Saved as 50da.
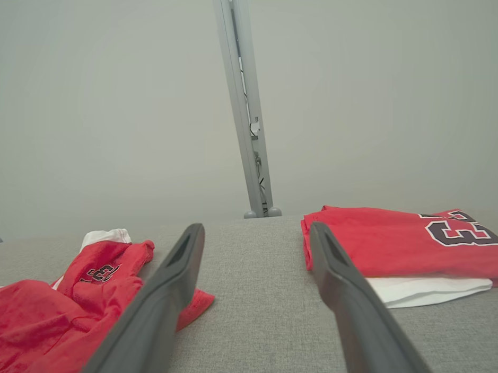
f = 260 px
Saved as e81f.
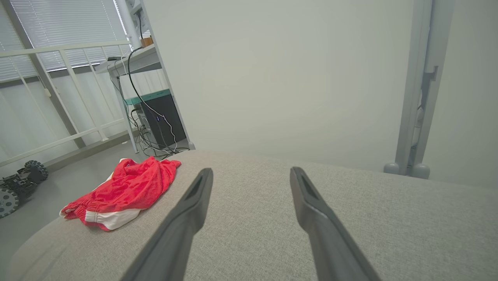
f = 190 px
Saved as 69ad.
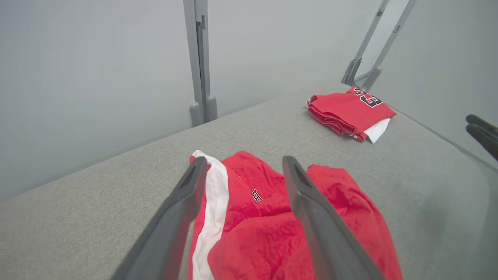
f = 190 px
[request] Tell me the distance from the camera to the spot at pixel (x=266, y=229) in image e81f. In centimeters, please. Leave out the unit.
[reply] 24.9
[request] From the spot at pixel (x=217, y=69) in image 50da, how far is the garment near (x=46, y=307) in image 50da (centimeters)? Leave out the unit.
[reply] 58.2
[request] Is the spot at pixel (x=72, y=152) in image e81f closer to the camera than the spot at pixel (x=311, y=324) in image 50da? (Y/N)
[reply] N
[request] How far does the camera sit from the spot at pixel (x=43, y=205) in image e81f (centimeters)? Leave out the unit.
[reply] 133.0
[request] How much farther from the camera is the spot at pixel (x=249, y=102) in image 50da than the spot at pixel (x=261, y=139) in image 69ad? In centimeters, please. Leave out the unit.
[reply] 28.4
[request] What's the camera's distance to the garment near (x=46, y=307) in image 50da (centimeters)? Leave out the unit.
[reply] 23.6
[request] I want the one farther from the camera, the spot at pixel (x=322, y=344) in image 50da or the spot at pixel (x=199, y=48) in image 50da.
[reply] spot at pixel (x=199, y=48) in image 50da
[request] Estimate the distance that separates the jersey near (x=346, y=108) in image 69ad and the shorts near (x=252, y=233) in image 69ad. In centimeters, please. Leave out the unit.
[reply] 37.9
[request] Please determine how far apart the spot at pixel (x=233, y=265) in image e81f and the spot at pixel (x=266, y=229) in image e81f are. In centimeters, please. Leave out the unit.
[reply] 6.0
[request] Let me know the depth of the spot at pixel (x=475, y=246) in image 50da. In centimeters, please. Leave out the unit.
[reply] 26.2
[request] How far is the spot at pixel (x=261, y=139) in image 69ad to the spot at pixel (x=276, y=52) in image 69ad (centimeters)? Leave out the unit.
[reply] 53.4
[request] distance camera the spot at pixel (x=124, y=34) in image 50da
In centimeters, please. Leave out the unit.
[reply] 64.1
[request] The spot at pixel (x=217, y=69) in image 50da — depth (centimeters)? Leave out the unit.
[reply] 64.7
